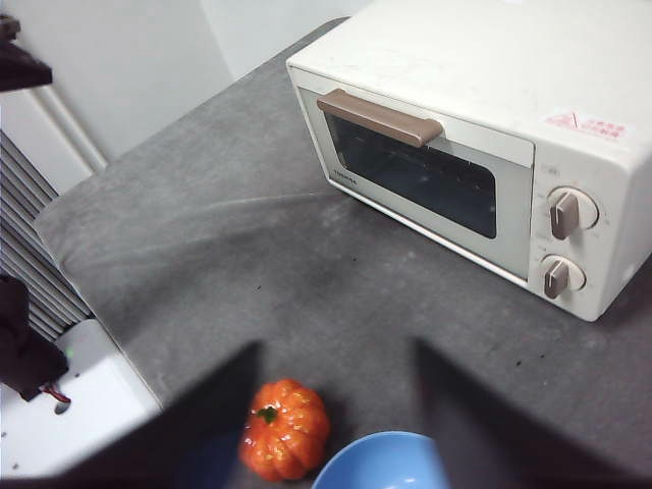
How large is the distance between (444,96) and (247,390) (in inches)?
12.70

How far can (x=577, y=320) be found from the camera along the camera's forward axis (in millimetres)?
428

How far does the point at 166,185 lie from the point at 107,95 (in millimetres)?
729

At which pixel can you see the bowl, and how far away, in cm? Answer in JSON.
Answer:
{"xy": [382, 467], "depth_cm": 36.3}

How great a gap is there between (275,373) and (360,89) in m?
0.29

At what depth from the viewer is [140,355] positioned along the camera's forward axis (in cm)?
53.4

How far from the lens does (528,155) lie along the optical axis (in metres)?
0.33

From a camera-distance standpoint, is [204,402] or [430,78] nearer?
[204,402]

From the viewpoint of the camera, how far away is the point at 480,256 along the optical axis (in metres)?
0.47

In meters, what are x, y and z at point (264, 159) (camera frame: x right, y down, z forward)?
(-0.112, -0.135, 0.739)

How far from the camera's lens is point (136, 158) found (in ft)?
2.78

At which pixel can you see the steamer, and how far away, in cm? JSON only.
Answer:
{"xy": [479, 144], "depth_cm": 35.6}

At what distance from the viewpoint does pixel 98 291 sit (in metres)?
0.63

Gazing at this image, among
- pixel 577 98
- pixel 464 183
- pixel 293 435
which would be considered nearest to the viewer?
pixel 577 98

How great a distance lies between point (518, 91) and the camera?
13.74 inches

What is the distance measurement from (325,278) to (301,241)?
2.90 inches

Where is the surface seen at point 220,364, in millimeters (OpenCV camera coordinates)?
(-123, 131, 498)

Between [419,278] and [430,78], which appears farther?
[419,278]

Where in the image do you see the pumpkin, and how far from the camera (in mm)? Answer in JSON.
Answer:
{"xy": [285, 431], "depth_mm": 376}

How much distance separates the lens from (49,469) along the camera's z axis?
0.47 meters
